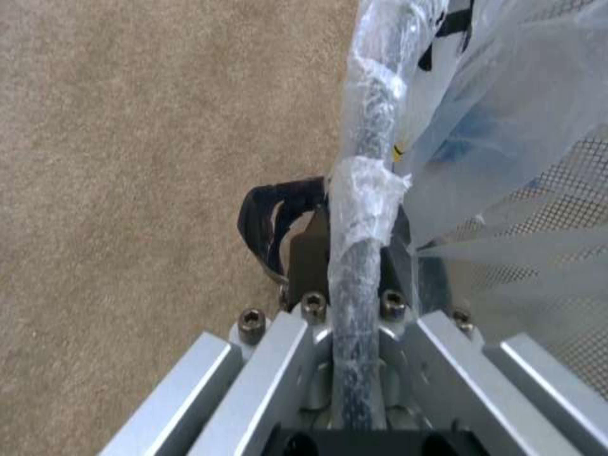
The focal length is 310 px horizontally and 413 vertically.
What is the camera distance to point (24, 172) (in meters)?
0.317

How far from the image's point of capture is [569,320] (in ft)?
0.673

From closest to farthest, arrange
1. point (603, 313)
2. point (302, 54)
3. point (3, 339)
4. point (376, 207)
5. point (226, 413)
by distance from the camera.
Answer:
point (226, 413)
point (376, 207)
point (603, 313)
point (3, 339)
point (302, 54)

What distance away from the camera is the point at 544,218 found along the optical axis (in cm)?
21.8

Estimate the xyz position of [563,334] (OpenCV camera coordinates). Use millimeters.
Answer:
(174, 52, 203)

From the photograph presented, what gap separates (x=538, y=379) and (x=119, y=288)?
0.347m

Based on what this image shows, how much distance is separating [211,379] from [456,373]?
0.060 meters

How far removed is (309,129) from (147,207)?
0.683 feet

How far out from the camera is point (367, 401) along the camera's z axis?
3.56 inches

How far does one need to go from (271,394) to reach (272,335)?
0.016 metres

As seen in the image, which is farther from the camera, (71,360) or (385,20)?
(71,360)

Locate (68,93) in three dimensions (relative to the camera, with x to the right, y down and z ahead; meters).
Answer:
(-0.265, -0.116, 0.343)

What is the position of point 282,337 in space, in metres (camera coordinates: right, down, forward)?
(-0.006, 0.022, 0.084)

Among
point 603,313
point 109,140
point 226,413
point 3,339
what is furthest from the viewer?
point 109,140

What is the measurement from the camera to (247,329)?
0.310ft

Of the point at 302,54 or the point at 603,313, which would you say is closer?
the point at 603,313

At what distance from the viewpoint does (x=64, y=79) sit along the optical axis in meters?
0.346

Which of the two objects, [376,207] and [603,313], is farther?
[603,313]

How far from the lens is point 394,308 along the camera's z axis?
0.100 meters

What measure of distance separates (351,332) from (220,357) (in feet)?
0.125

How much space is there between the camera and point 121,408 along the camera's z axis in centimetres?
29.7

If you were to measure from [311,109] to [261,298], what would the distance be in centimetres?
19.8

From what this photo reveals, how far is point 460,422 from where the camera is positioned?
0.239ft
